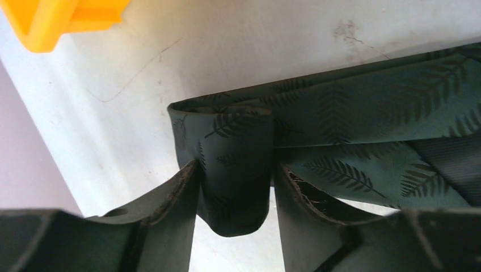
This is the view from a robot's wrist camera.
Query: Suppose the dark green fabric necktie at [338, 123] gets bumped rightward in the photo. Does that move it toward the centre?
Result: no
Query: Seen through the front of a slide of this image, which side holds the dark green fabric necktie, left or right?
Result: right
